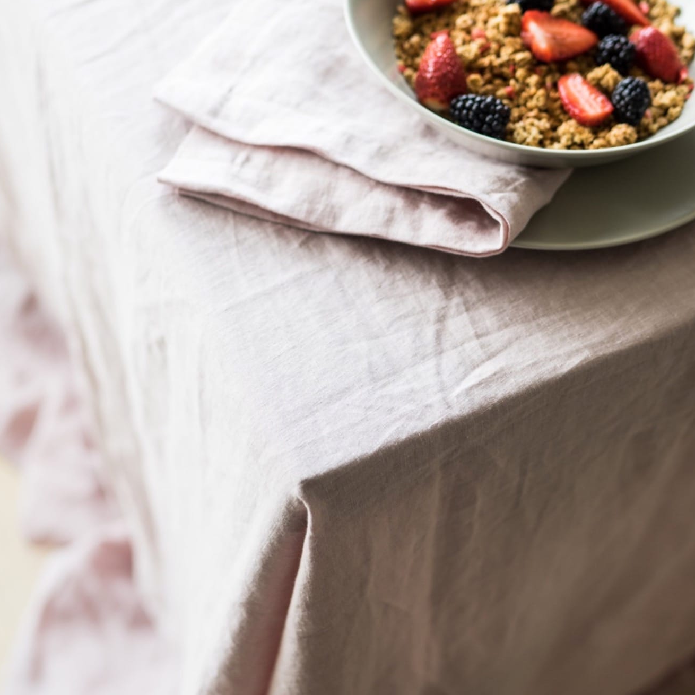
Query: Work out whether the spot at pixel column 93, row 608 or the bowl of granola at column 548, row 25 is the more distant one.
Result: The spot at pixel column 93, row 608
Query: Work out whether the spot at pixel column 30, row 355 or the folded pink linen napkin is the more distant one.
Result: The spot at pixel column 30, row 355
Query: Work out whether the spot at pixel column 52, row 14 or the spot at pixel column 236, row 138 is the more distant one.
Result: The spot at pixel column 52, row 14
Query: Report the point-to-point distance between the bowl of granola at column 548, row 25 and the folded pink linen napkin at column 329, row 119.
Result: 110 mm
